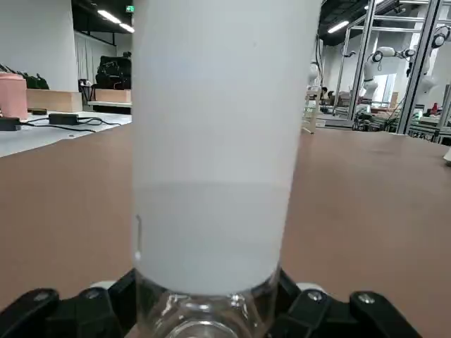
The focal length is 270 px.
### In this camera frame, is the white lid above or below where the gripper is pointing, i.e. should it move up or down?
up

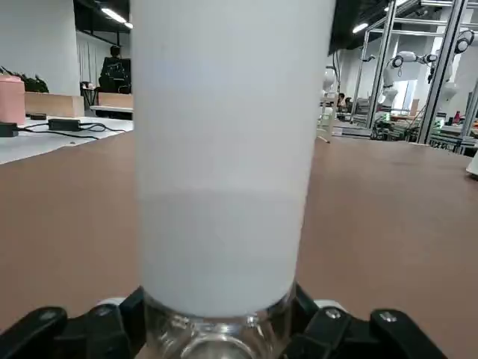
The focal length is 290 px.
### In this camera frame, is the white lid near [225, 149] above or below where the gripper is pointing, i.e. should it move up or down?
up

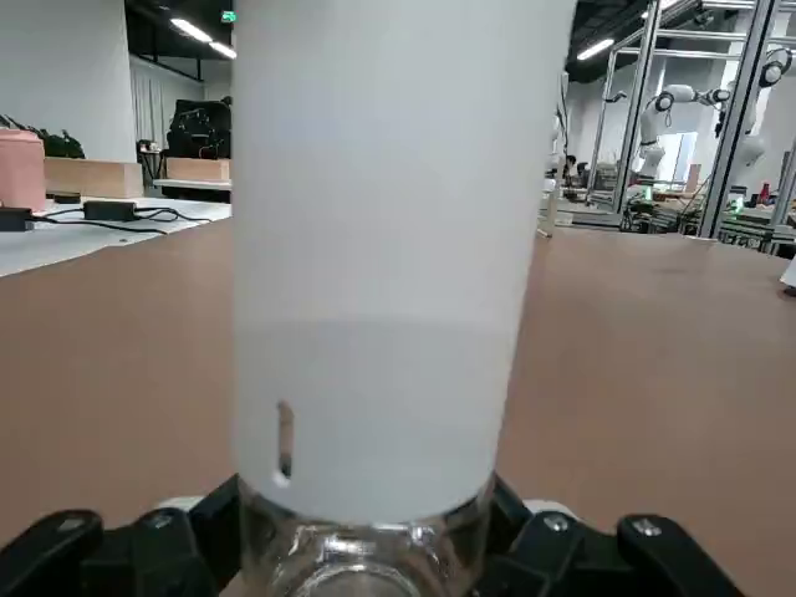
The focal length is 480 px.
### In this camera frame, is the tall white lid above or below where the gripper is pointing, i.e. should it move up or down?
up

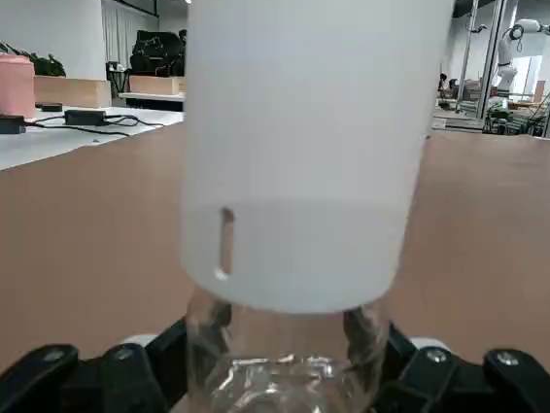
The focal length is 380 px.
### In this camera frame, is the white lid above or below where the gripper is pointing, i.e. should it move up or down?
up

